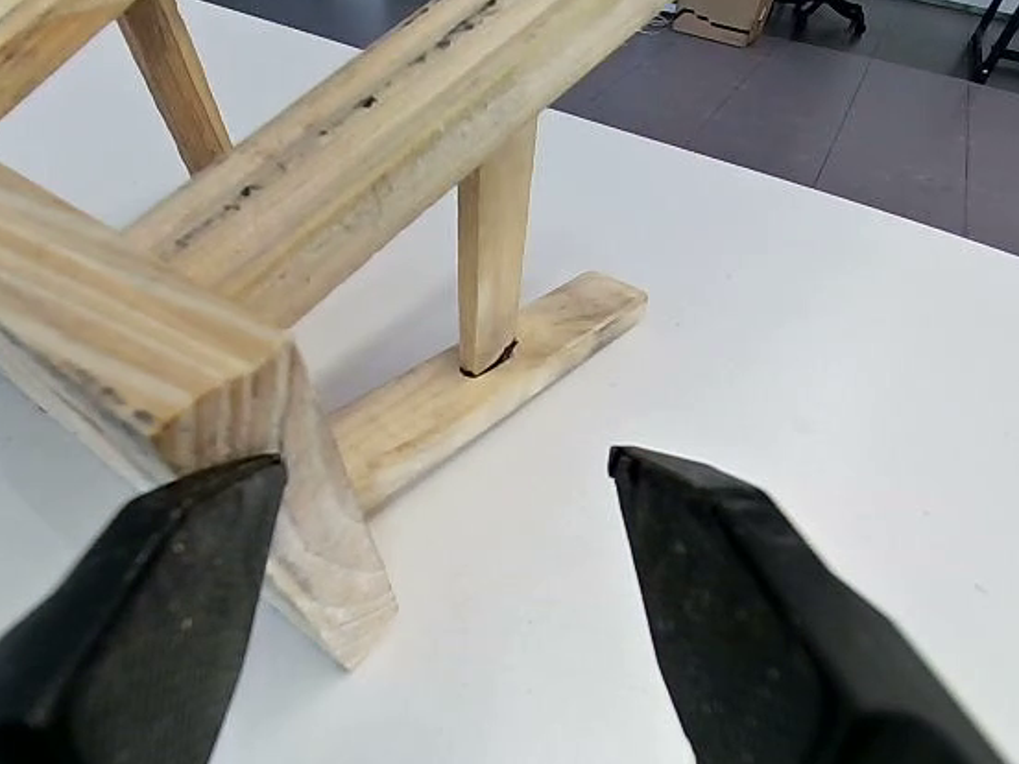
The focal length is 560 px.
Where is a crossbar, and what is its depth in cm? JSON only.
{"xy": [418, 115], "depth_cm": 13.7}
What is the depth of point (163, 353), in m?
0.09
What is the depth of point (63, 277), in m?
0.10
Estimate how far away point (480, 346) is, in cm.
24.3
